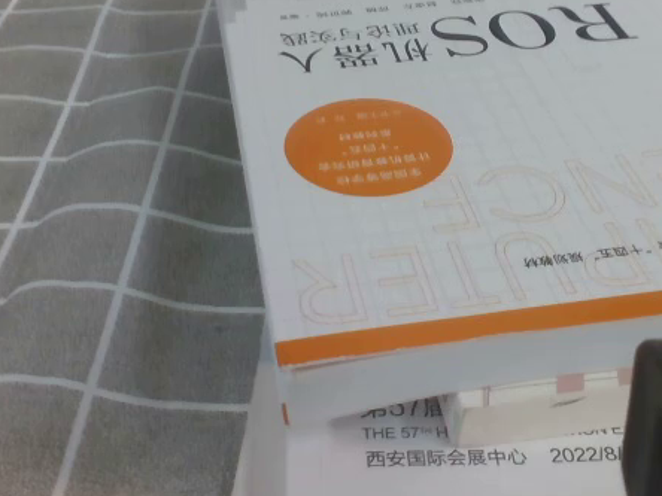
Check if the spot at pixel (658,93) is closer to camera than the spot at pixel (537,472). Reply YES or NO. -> NO
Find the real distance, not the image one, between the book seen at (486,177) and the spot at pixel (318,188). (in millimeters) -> 50 mm
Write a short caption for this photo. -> An upside-down ROS book rests on a printed white item beside grey checked fabric.
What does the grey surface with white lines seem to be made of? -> It seems to be made of woven fabric.
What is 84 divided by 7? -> 84 divided by 7 is 12.
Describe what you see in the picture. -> A white book with an orange oval and an orange stripe on its cover lies upside down on top of a white item printed with Chinese text, next to grey cloth with white grid lines.
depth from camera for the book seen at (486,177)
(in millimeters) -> 265 mm
